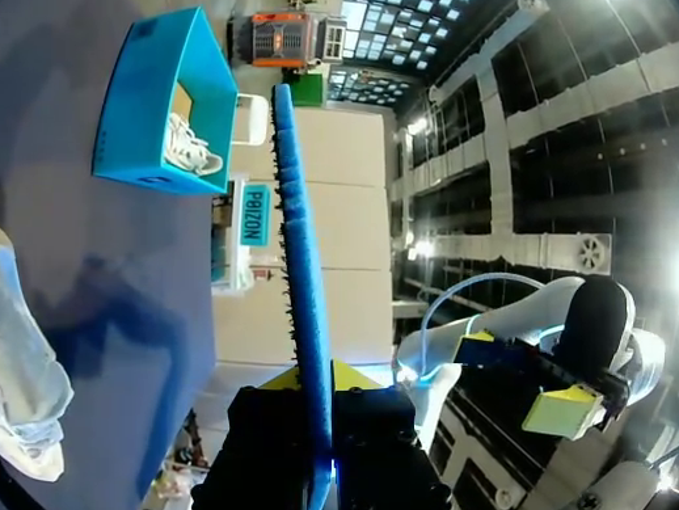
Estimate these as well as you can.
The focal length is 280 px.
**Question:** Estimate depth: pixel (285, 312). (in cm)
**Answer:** 218.1 cm.

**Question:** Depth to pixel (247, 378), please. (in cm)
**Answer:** 206.4 cm.

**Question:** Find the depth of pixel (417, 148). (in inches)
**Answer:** 290.8 in.

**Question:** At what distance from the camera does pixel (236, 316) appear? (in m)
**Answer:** 2.108 m.

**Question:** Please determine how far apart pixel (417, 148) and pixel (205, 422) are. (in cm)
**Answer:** 791.1 cm.

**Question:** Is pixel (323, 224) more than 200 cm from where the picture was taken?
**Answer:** Yes.

